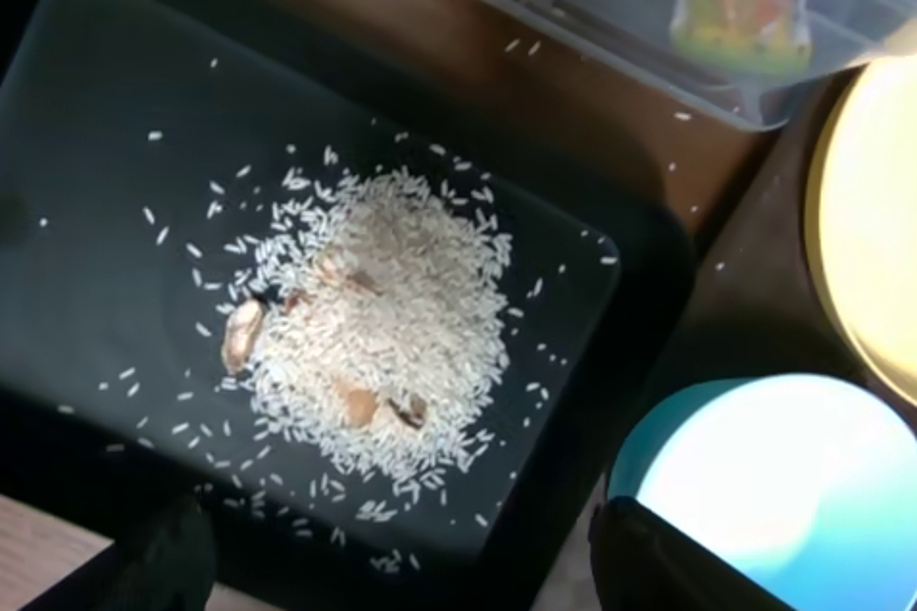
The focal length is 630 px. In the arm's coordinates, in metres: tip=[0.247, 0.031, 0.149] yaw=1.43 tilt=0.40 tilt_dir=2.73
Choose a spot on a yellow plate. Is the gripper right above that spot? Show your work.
Yellow plate: at (906, 196)
Spot straight below the gripper: (350, 370)
Offset right in the picture ≈ 0.238 m
Offset up in the picture ≈ 0.074 m
Picture right, in the arm's axes = (cos(yaw), sin(yaw)) = (cos(1.43), sin(1.43)) = (0.140, 0.990)
Picture up, in the arm's axes = (-sin(yaw), cos(yaw)) = (-0.990, 0.140)
Move = offset right × picture right + offset up × picture up = 0.238 × (0.140, 0.990) + 0.074 × (-0.990, 0.140) = (-0.040, 0.246) m
Target = tip + move = (0.247, 0.031) + (-0.040, 0.246) = (0.207, 0.277) m
Distance to move = √((-0.040)² + 0.246²) = 0.249 m
Lined up (within 0.02 m)? 0.249 ≥ 0.02, so no
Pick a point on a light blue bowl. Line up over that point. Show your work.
Light blue bowl: at (773, 462)
Spot straight below the gripper: (350, 370)
Offset right in the picture ≈ 0.184 m
Offset up in the picture ≈ -0.042 m
Picture right, in the arm's axes = (cos(yaw), sin(yaw)) = (cos(1.43), sin(1.43)) = (0.140, 0.990)
Picture up, in the arm's axes = (-sin(yaw), cos(yaw)) = (-0.990, 0.140)
Move = offset right × picture right + offset up × picture up = 0.184 × (0.140, 0.990) + (-0.042) × (-0.990, 0.140) = (0.067, 0.176) m
Target = tip + move = (0.247, 0.031) + (0.067, 0.176) = (0.314, 0.207) m
Distance to move = √(0.067² + 0.176²) = 0.188 m
Already lined up (within 0.02 m)? 0.188 ≥ 0.02, so no
